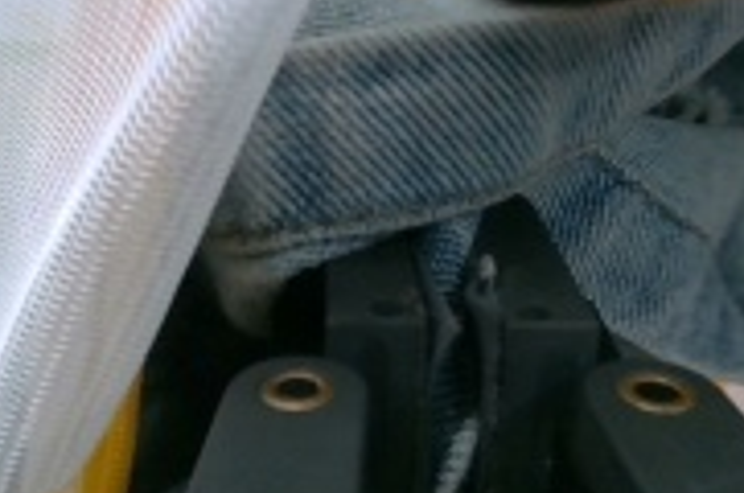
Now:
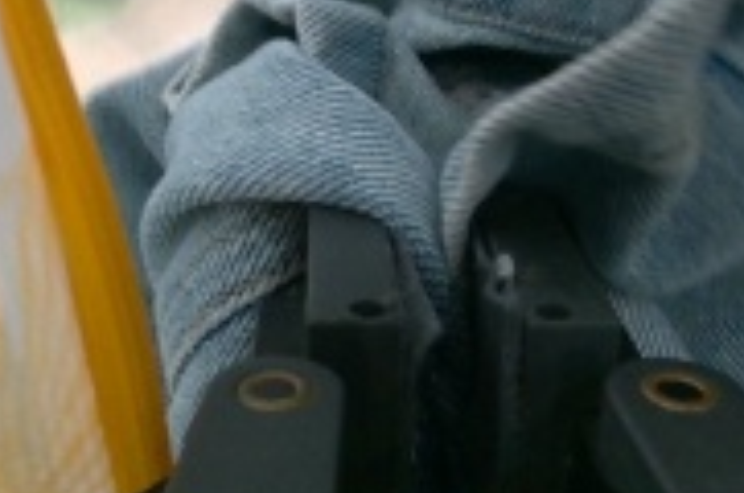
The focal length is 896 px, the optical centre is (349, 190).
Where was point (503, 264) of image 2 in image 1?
on the gripper
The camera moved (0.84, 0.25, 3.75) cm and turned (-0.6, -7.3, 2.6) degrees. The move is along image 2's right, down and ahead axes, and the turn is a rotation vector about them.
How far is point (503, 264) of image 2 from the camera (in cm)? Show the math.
Same point in image 1: it moves with the camera, so can't triangulate
Depth by eye ≈ 8.7 cm
